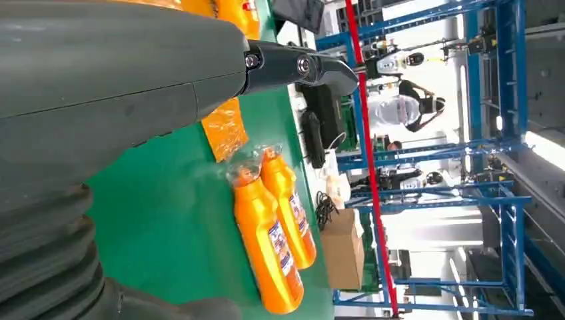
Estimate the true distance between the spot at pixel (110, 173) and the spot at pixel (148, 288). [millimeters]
Approximately 127 mm.
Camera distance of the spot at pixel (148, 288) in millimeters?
Roughly 298 mm.
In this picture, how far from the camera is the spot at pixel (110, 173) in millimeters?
Maybe 272 mm.
